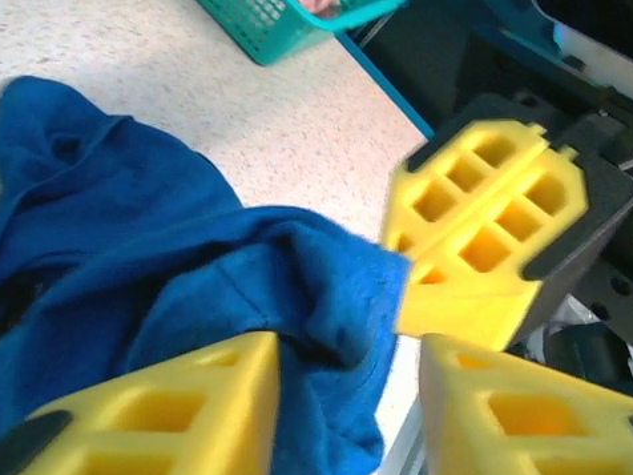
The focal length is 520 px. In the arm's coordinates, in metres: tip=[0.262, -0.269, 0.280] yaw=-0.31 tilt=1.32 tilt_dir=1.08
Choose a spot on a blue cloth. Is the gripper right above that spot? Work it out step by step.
Blue cloth: pixel (117, 217)
Going straight down, the gripper lands at: (337, 366)
Offset right in the picture: about -0.026 m
Offset up in the picture: about 0.159 m
Picture right, in the arm's axes = (cos(yaw), sin(yaw)) = (cos(-0.31), sin(-0.31)) = (0.952, -0.305)
Picture up, in the arm's axes = (-sin(yaw), cos(yaw)) = (0.305, 0.952)
Move = offset right * picture right + offset up * picture up = -0.026 * (0.952, -0.305) + 0.159 * (0.305, 0.952) = (0.024, 0.159) m
Goal = tip + move = (0.262, -0.269) + (0.024, 0.159) = (0.286, -0.110) m
Distance to move = sqrt(0.024^2 + 0.159^2) = 0.161 m
Lined up (within 0.02 m)? 0.161 >= 0.02, so no
